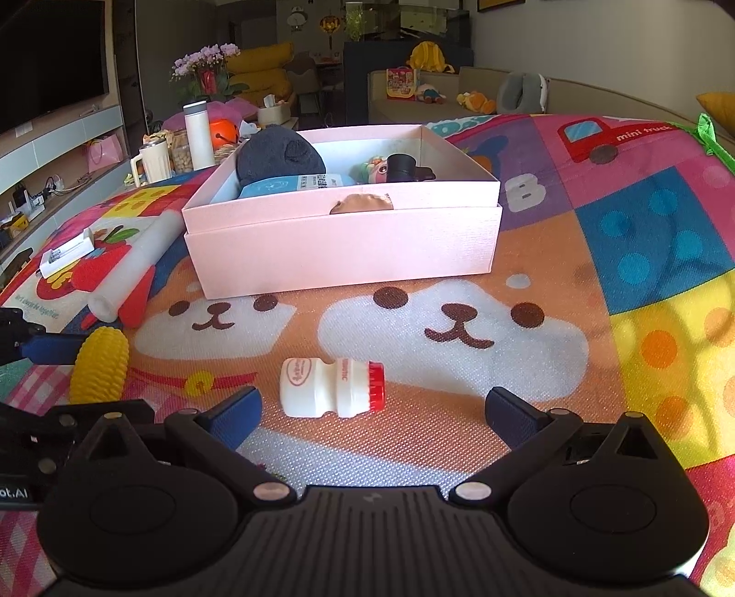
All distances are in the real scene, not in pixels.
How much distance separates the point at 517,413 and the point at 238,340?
15.1 centimetres

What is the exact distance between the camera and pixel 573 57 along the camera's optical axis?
1070mm

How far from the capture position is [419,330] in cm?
19.1

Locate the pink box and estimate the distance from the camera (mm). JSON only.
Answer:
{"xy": [342, 244], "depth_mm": 201}

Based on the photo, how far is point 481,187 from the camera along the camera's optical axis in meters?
0.187

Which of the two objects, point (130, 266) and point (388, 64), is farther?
point (388, 64)

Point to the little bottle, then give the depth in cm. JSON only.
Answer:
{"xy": [332, 388], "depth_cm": 13.3}

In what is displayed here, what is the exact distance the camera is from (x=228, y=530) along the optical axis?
1.69 inches

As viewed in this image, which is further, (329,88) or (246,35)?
(246,35)

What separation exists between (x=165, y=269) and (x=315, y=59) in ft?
15.010

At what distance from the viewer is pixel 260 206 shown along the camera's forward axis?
0.588 feet

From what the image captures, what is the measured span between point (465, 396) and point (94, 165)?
10.129 feet

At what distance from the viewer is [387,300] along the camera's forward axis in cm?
21.2

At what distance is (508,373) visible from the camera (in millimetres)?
164

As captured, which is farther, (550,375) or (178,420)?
(550,375)

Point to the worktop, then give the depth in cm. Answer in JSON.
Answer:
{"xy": [643, 239], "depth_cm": 17.0}

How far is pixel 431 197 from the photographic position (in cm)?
18.9

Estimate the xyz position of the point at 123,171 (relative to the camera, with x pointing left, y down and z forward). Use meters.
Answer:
(2.053, -1.125, 2.091)

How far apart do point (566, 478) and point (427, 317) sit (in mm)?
148

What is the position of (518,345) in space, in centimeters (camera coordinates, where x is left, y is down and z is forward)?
(-8.1, 2.1, 17.8)
